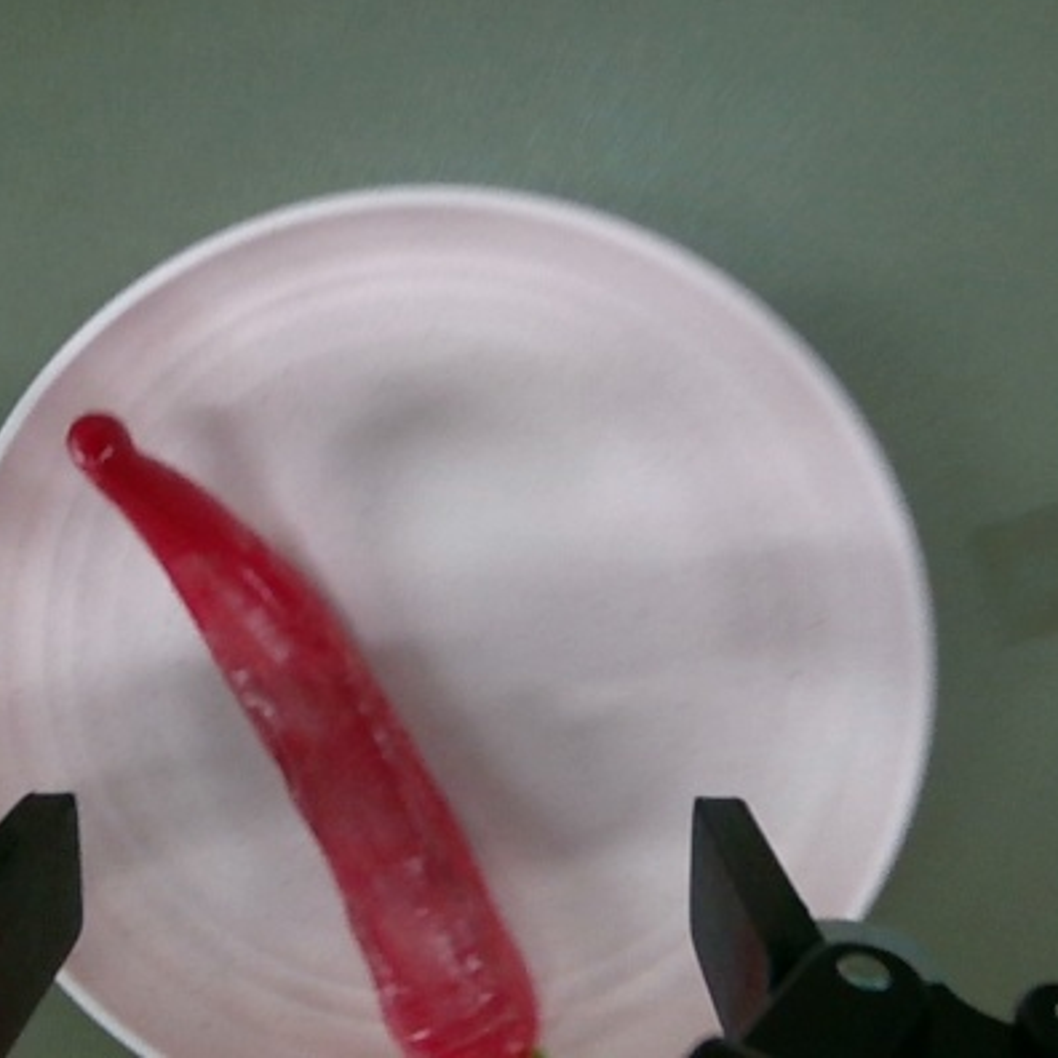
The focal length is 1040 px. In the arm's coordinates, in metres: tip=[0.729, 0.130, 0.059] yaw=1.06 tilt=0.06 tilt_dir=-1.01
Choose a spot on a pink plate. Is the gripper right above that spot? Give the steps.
Pink plate: at (661, 447)
Where the gripper would land: (415, 671)
Gap right in the picture: about 0.053 m
Gap up in the picture: about 0.049 m
Picture right, in the arm's axes = (cos(yaw), sin(yaw)) = (cos(1.06), sin(1.06)) = (0.489, 0.872)
Picture up, in the arm's axes = (-sin(yaw), cos(yaw)) = (-0.872, 0.489)
Move = gap right * picture right + gap up * picture up = 0.053 * (0.489, 0.872) + 0.049 * (-0.872, 0.489) = (-0.017, 0.070) m
New position = tip + move = (0.729, 0.130) + (-0.017, 0.070) = (0.712, 0.200) m
Length of the move = sqrt((-0.017)^2 + 0.070^2) = 0.072 m
Lined up (within 0.02 m)? 0.072 >= 0.02, so no
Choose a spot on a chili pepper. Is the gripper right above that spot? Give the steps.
Chili pepper: at (316, 741)
Where the gripper would land: (415, 671)
Gap right in the picture: about -0.019 m
Gap up in the picture: about -0.006 m
Picture right, in the arm's axes = (cos(yaw), sin(yaw)) = (cos(1.06), sin(1.06)) = (0.489, 0.872)
Picture up, in the arm's axes = (-sin(yaw), cos(yaw)) = (-0.872, 0.489)
Move = gap right * picture right + gap up * picture up = -0.019 * (0.489, 0.872) + (-0.006) * (-0.872, 0.489) = (-0.004, -0.020) m
New position = tip + move = (0.729, 0.130) + (-0.004, -0.020) = (0.725, 0.110) m
Length of the move = sqrt((-0.004)^2 + (-0.020)^2) = 0.02040 m
Lined up (within 0.02 m)? 0.02040 >= 0.02, so no
